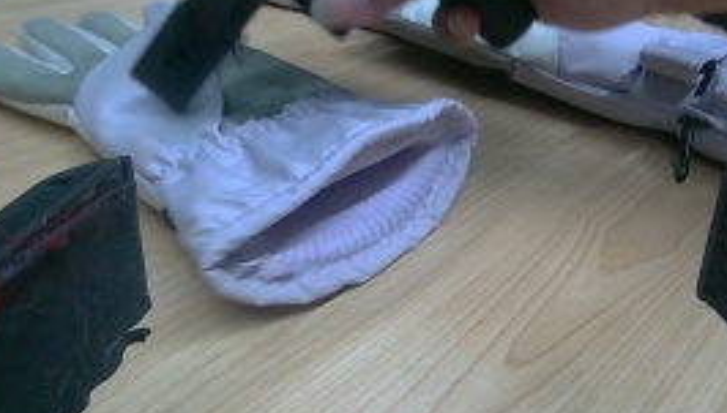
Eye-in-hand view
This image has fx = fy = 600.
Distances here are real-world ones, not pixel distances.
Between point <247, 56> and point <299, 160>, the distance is 10.2 cm.
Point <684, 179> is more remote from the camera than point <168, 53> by 4.8 cm.
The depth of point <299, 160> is 19.3 cm.
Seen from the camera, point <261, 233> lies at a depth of 18.0 cm.
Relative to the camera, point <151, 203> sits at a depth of 21.6 cm.
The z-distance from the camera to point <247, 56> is 27.2 cm.
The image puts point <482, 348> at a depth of 17.5 cm.
